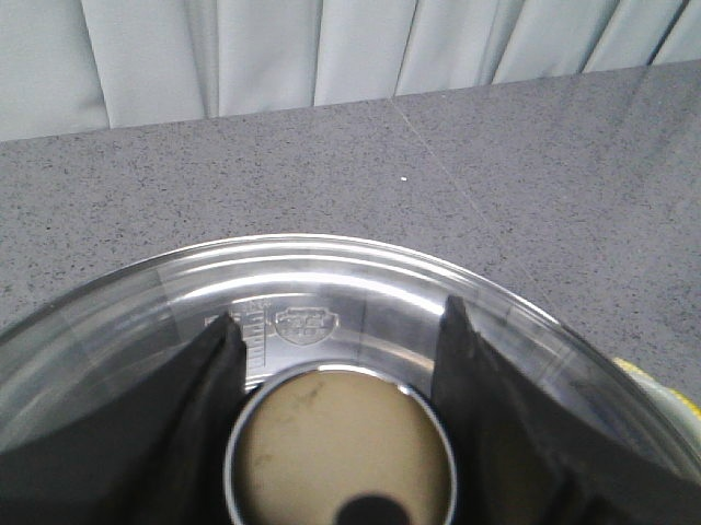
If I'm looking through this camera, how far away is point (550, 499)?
It's 0.072 metres away.

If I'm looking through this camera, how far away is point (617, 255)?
It's 0.441 metres away.

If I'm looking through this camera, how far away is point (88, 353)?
It's 0.182 metres away.

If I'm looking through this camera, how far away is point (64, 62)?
It's 0.416 metres away.

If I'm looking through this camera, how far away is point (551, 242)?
It's 0.441 metres away.

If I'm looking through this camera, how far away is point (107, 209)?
It's 0.406 metres away.

